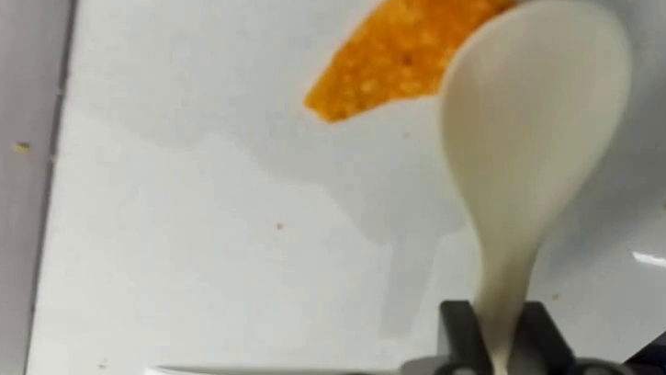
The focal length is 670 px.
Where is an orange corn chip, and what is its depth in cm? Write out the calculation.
Pixel: (387, 66)
Opposite edges: (379, 6), (447, 65)
Apparent size = √((447 - 379)² + (65 - 6)²) = 90 px
Real size ≈ 1.8 cm
Depth = focal length × real size / apparent size = 670 × 1.8 / 90 = 13.4 cm
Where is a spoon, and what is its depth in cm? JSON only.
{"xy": [538, 71], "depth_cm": 13.3}
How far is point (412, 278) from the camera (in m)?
0.194
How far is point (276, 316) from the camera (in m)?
0.201
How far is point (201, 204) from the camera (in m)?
0.160
